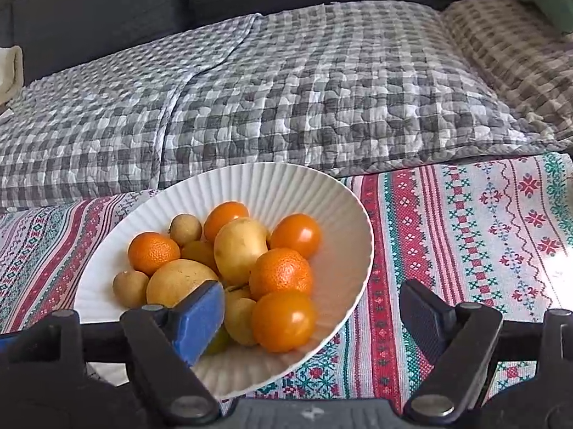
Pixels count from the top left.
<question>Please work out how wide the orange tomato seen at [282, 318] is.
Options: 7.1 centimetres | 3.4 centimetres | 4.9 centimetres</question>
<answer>3.4 centimetres</answer>
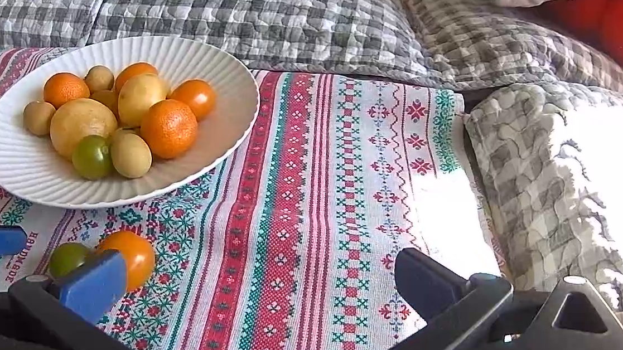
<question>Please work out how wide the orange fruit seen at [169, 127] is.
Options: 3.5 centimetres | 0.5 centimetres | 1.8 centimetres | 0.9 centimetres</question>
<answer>3.5 centimetres</answer>
